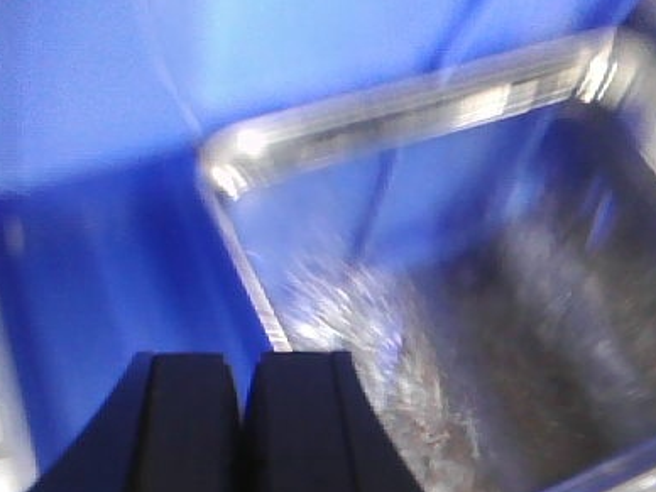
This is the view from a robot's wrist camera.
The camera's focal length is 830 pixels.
- far object point x=180, y=479 vs point x=22, y=114: point x=22, y=114
- Euclidean point x=180, y=479–point x=141, y=386: 2.0 cm
- depth to point x=207, y=377: 11.3 cm
- depth to point x=305, y=416: 10.5 cm
- point x=141, y=386 camera depth: 11.1 cm
- point x=195, y=408 distance to camera: 10.7 cm
- point x=41, y=10 camera distance: 23.5 cm
